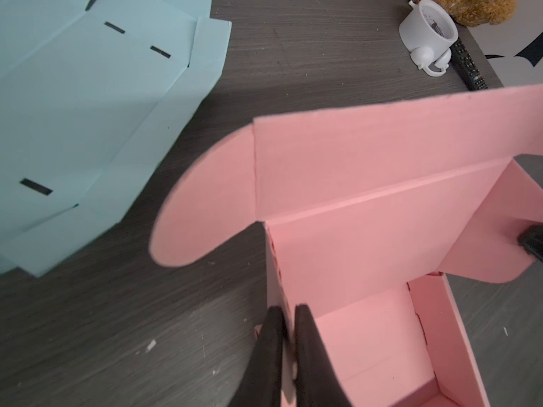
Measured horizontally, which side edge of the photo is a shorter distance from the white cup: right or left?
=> Right
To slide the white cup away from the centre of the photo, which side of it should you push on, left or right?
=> Left
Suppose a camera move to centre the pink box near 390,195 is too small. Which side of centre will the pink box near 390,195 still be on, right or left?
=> Right
